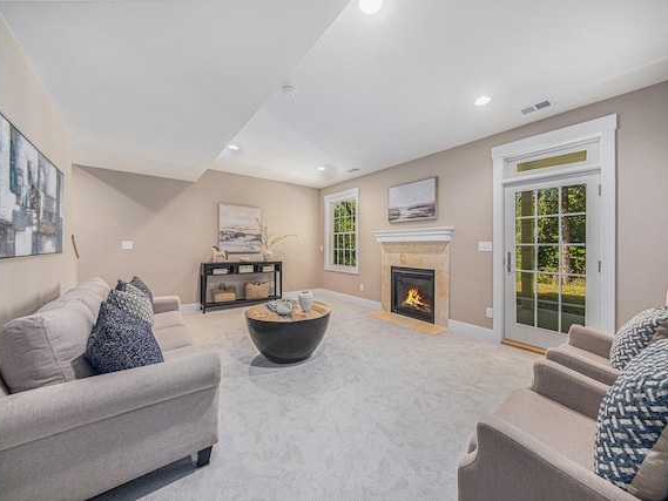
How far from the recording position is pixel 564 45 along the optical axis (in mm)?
1809

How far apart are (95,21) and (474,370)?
361 cm

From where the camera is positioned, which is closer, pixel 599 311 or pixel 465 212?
pixel 599 311

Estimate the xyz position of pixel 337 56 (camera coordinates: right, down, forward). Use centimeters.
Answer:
(3, -140, 198)

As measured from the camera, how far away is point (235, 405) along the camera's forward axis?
2.02 meters

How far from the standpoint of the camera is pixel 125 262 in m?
4.41

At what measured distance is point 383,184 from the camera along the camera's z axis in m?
4.83

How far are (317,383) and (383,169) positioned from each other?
146 inches

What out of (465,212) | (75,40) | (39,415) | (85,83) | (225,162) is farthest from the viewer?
(225,162)

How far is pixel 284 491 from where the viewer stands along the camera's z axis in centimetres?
132

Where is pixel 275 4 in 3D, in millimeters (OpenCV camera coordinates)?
(-277, -1185, 1326)

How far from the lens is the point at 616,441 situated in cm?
73

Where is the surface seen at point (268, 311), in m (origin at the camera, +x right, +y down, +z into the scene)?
(-0.65, 0.62, 2.79)

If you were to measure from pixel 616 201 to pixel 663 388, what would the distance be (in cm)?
261

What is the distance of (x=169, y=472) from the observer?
145 centimetres

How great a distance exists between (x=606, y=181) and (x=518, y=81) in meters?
1.28

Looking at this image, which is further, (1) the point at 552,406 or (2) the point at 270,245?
(2) the point at 270,245

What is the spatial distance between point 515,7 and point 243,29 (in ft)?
5.06

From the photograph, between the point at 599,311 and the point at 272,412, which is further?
the point at 599,311

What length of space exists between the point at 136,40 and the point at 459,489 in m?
2.70

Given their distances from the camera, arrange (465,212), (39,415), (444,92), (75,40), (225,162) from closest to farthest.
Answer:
(39,415)
(75,40)
(444,92)
(465,212)
(225,162)

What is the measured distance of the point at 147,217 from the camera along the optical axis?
454 cm

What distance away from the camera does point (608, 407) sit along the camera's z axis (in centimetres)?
81
